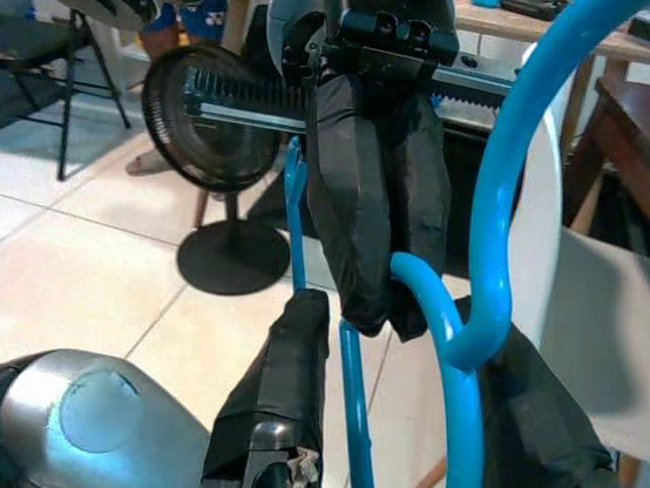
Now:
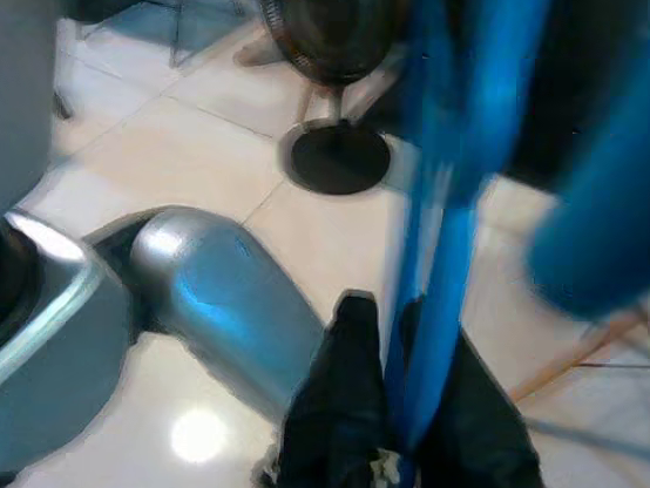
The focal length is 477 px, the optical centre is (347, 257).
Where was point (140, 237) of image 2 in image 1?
[9, 393]
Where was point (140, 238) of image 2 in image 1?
[9, 394]
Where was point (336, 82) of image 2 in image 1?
[229, 189]
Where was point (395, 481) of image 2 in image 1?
on the gripper
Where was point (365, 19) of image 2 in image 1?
[250, 132]
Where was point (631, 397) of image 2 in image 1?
hidden
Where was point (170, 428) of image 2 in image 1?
out of view
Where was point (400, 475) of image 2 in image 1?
on the gripper
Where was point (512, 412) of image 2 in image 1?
on the gripper
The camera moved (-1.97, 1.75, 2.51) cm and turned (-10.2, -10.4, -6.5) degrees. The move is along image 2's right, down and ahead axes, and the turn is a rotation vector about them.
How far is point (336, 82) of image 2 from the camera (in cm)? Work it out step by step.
In image 1: (229, 189)
Lens distortion: small
Without the rotation = (229, 189) rotated by (10.2, 10.4, 6.5) degrees = (328, 94)
Parallax in y = 94 - 82 = 12 px
Pixels from centre = 94 - 257 = -163 px
Depth = (focal length * move down - pixels from centre * move ahead) / parallax = (477 * 1.75 - (-163) * 2.51) / 12 = (834.75 - (-409.13)) / 12 = 1243.88 / 12 = 103.7 cm
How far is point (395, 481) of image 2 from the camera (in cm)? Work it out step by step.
In image 1: it moves with the camera, so can't triangulate
Depth ~ 6.0 cm
